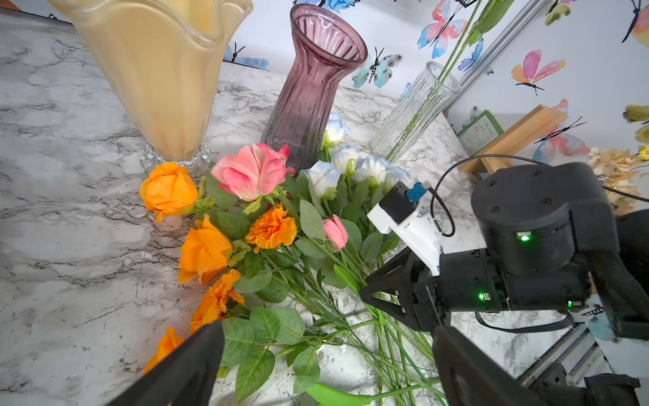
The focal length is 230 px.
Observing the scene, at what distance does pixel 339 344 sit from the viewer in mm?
296

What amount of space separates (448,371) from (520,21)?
91.1cm

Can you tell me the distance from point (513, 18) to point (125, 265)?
1011mm

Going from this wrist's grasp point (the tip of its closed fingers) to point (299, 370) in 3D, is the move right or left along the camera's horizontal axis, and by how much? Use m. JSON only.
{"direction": "left", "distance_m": 0.031}

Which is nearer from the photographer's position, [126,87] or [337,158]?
[126,87]

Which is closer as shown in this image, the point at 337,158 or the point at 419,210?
the point at 419,210

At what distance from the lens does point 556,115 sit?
1.783 ft

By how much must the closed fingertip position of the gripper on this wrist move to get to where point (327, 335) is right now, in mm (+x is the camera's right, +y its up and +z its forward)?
(0, -102, 193)

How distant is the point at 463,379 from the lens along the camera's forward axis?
0.250 feet

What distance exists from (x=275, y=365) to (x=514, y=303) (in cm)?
25.7

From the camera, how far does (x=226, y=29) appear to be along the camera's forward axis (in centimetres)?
18.3

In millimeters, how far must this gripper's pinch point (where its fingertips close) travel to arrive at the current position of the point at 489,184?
158

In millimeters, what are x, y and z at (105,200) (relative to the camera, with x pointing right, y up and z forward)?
(-278, 7, 284)

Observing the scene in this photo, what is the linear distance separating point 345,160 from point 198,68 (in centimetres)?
25.5

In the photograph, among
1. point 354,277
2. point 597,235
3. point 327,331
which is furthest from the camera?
point 327,331

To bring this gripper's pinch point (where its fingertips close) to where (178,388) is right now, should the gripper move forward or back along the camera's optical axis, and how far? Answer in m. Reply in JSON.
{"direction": "back", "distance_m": 0.024}

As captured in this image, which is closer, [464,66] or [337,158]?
[337,158]

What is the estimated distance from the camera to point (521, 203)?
0.149 m

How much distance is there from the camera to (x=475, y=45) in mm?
672

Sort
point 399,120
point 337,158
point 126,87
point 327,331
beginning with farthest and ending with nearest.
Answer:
point 399,120
point 337,158
point 327,331
point 126,87

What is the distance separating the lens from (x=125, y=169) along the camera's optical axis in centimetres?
31.0

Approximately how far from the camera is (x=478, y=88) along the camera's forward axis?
2.466 feet

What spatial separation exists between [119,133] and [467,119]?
93.2 cm

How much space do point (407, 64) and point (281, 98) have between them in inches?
19.78

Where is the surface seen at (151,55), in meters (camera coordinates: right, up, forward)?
(-0.133, 0.107, 0.172)

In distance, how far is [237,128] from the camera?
1.368ft

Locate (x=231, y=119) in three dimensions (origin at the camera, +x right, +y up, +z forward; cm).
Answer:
(-17.7, 15.1, 42.0)
